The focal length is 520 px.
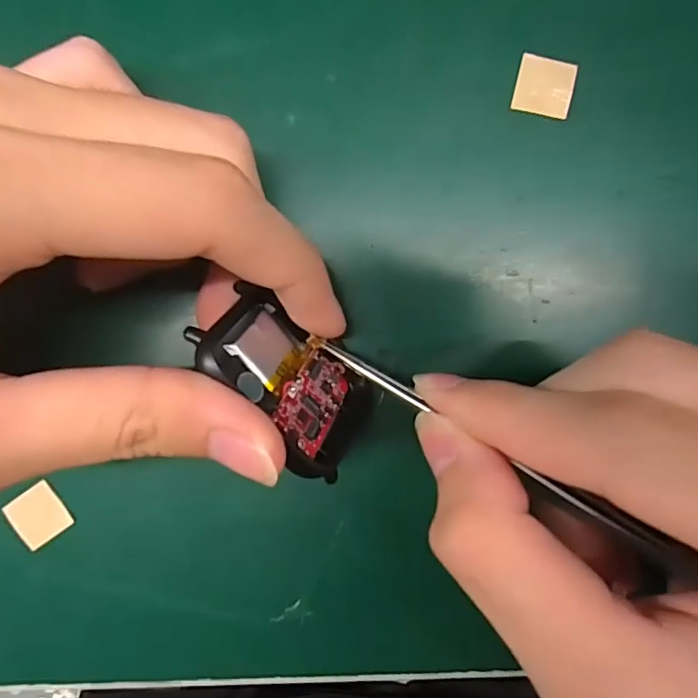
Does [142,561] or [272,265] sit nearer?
[272,265]

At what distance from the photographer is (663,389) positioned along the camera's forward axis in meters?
0.099

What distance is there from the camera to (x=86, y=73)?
12.4 cm

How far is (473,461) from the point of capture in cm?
11.2

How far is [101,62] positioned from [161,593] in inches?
5.52

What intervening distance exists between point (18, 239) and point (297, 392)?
66 mm

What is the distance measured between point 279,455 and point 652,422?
71 millimetres

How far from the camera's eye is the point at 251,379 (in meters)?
0.116

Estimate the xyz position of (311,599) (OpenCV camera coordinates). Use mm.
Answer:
(-11, 73, 149)

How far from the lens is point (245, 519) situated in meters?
0.147

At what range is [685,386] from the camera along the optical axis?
98 mm

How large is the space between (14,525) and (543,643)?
141mm

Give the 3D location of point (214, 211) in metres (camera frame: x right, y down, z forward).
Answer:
(-0.025, -0.025, 0.095)

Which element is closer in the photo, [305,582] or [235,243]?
[235,243]

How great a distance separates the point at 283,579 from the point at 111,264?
0.098 m

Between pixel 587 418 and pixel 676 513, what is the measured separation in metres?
0.021

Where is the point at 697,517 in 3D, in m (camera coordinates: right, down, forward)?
(0.058, 0.028, 0.086)

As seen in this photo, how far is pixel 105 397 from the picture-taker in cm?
10.2

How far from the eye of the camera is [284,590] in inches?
5.85

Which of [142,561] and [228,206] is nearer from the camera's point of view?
[228,206]

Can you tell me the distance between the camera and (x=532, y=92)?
14.2cm
